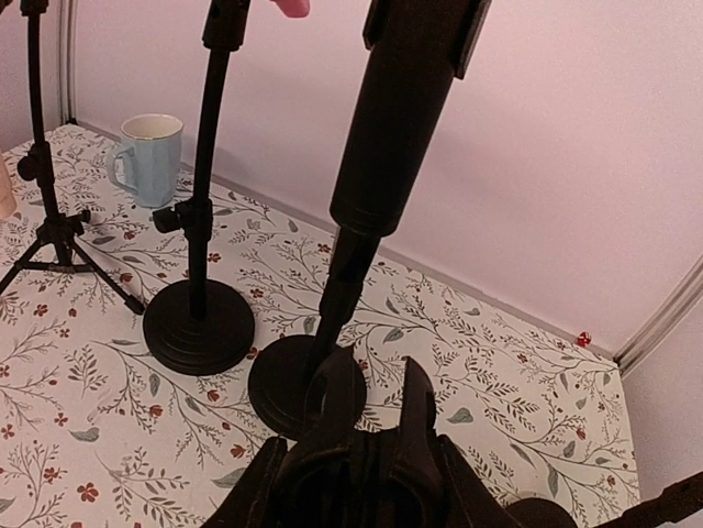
Is pixel [185, 171] further back in the scene than pixel [299, 435]?
yes
Where along the depth axis is pixel [247, 481], counting from the camera in cm? Number only.
6.4
Depth estimate for pixel [215, 360], please. I need it in cm. Number only.
31.2
How much distance lies between pixel [215, 360] and pixel [294, 66], point to point in cm? Number only.
37.7
Is the distance from the camera to pixel [294, 66] smaller than the distance from the camera to pixel [367, 109]?
no
